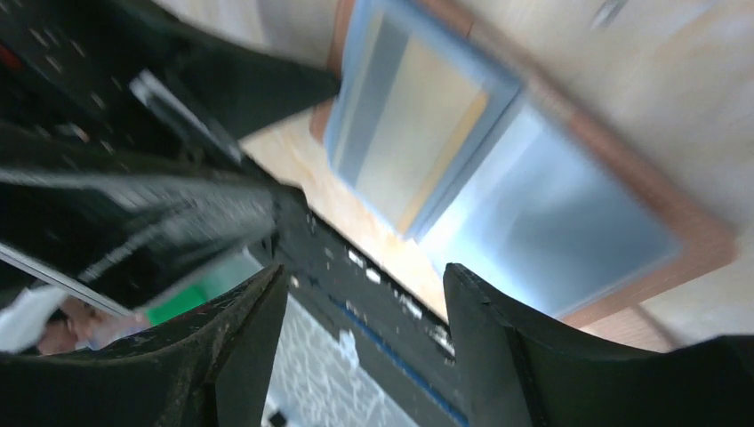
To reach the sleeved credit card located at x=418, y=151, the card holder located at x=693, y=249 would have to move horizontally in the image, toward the left.
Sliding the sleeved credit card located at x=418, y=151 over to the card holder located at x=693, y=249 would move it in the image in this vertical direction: down.
